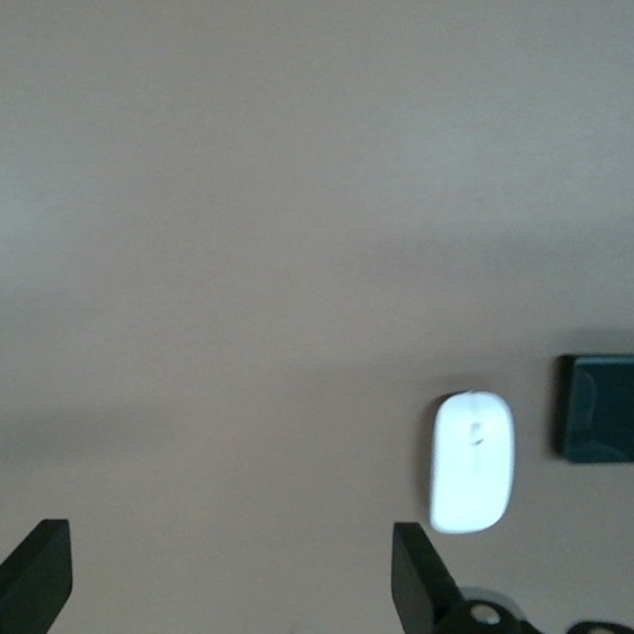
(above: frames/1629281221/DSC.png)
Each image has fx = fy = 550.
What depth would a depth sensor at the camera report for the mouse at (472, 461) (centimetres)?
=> Approx. 40.3 cm
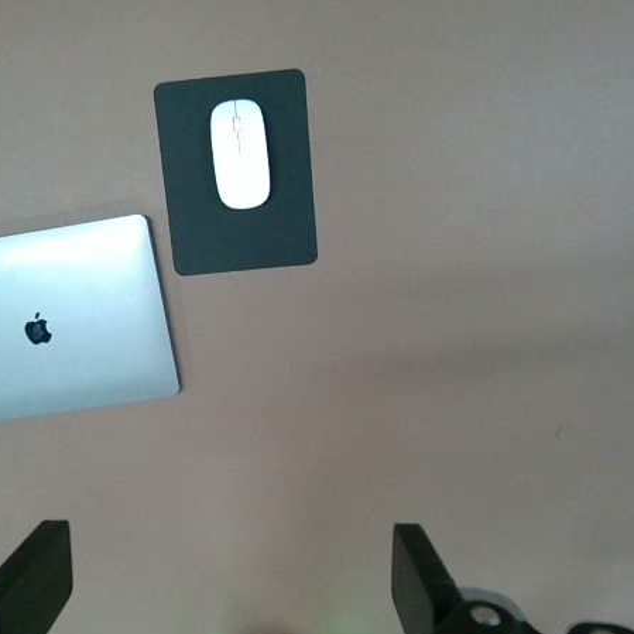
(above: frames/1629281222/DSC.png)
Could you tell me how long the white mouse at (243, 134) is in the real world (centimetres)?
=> Approx. 11.2 cm
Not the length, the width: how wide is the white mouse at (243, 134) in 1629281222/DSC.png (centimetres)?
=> Approx. 5.9 cm
